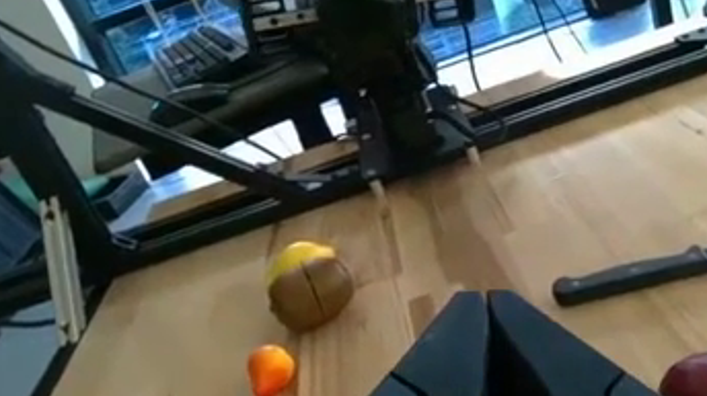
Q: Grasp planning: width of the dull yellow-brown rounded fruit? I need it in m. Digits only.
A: 0.065
